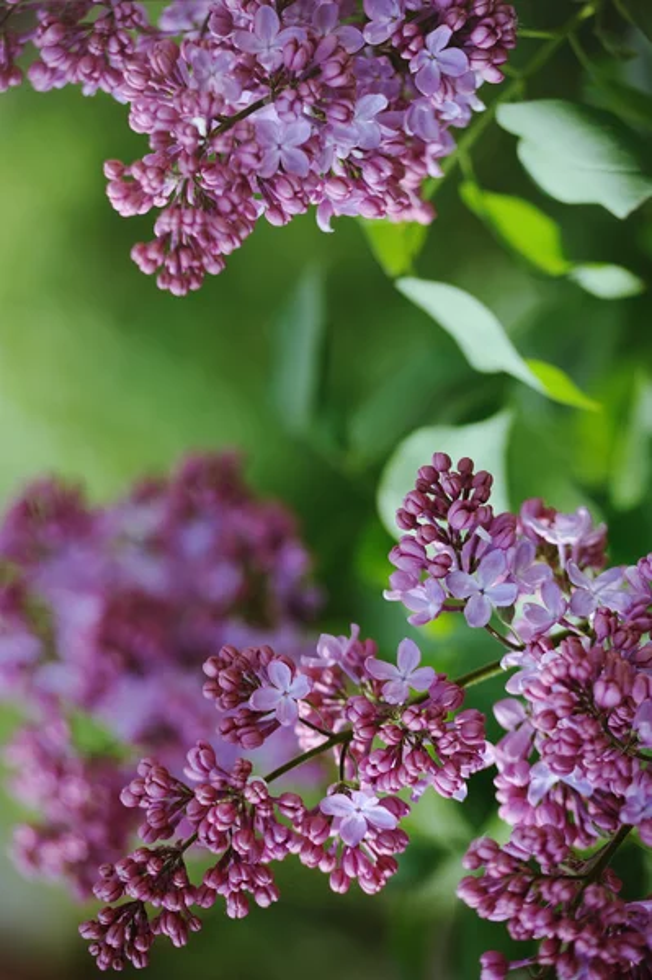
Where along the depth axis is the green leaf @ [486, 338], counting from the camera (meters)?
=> Estimated at 0.390 m.
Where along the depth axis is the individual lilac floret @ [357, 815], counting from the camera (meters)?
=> Estimated at 0.318 m.
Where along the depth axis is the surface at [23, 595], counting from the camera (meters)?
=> Estimated at 0.497 m.
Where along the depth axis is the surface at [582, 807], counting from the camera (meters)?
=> Estimated at 0.313 m.
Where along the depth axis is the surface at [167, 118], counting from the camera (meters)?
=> Estimated at 0.315 m.
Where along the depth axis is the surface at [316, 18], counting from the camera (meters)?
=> Estimated at 0.322 m.
